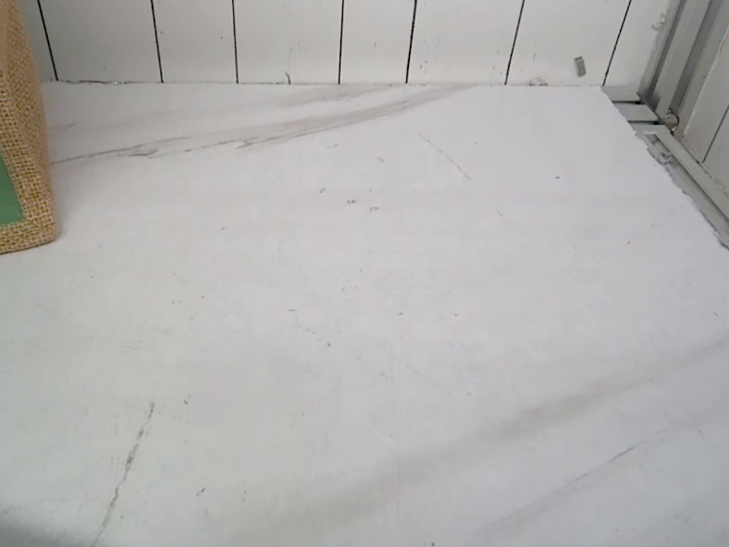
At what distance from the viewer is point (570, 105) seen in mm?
437

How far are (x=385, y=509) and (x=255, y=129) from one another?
251 mm

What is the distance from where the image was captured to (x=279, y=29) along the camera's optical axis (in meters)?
0.447

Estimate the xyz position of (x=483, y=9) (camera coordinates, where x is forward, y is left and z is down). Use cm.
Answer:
(45.6, -8.3, -17.8)

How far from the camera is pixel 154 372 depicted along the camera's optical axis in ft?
0.775

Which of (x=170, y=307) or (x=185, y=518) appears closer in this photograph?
(x=185, y=518)

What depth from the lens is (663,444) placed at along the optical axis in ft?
0.767

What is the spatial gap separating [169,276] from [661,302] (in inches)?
8.80

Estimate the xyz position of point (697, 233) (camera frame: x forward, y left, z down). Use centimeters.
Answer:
(33.6, -17.0, -1.9)

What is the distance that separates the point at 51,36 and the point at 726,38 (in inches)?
18.66

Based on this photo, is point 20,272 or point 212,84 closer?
point 20,272

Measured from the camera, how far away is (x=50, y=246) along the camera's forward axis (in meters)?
0.287

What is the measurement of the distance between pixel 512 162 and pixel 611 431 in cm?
18.1

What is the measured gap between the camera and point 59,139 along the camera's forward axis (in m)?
0.360

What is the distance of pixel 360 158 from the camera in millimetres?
368

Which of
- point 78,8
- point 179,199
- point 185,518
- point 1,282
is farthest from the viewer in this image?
point 78,8

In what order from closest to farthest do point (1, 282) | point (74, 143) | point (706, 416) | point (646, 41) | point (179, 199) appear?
1. point (706, 416)
2. point (1, 282)
3. point (179, 199)
4. point (74, 143)
5. point (646, 41)

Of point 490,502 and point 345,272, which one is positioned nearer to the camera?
point 490,502

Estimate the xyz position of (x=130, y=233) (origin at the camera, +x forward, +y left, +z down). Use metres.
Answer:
(0.298, 0.117, -0.018)

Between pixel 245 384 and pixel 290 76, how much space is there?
292mm

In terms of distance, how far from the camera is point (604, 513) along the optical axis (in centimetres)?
21.0

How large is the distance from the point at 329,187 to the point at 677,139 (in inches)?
11.62

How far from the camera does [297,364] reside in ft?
0.807
